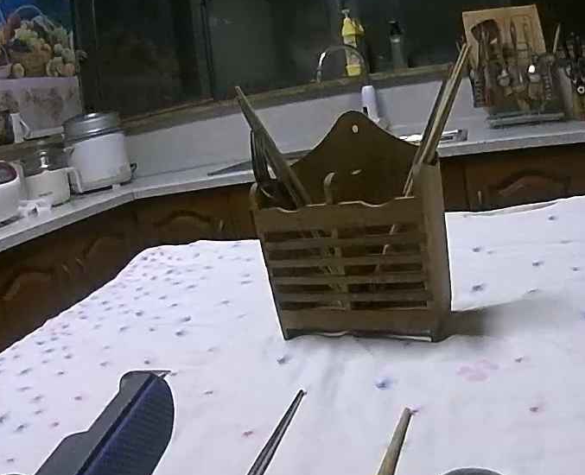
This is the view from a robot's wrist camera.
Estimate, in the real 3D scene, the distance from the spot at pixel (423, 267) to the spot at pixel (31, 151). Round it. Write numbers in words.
one hundred seventy-five centimetres
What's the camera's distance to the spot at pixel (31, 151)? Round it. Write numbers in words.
one hundred seventy-five centimetres
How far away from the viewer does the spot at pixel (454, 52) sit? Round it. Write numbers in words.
one hundred ninety-five centimetres
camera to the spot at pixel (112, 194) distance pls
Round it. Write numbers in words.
one hundred seventy-one centimetres
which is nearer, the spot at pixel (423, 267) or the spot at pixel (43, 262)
the spot at pixel (423, 267)
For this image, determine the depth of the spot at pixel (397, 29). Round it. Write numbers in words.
one hundred ninety-two centimetres
